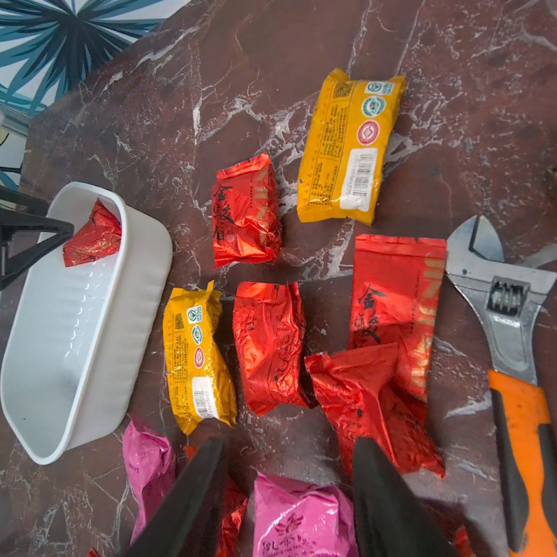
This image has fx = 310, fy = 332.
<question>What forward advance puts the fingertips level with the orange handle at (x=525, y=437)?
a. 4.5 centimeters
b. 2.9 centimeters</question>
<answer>a</answer>
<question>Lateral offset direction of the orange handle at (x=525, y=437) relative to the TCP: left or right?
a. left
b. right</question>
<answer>b</answer>
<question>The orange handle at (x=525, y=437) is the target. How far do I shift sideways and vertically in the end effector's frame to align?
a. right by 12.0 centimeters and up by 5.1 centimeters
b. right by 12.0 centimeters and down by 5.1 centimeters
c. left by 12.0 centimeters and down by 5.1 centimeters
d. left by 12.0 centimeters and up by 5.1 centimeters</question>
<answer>b</answer>
